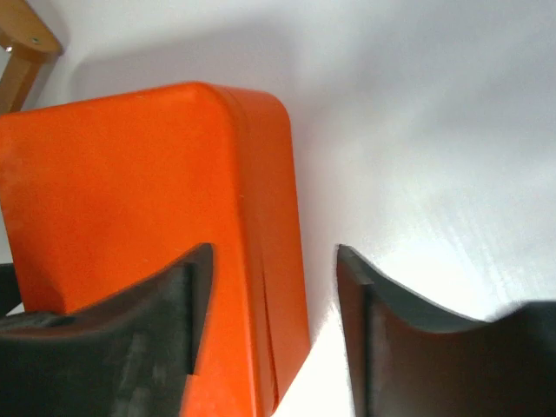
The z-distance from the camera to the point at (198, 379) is 20 centimetres.
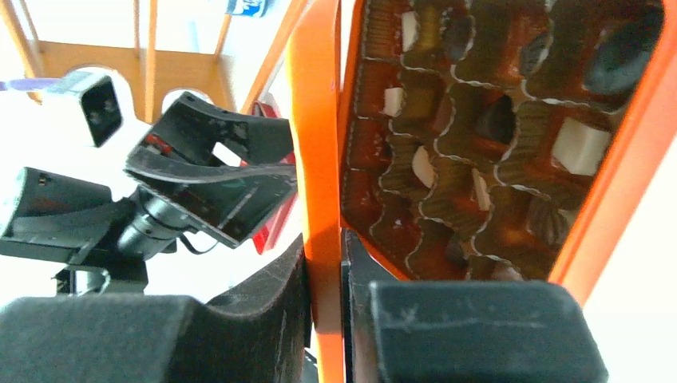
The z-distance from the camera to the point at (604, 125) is 16 centimetres.
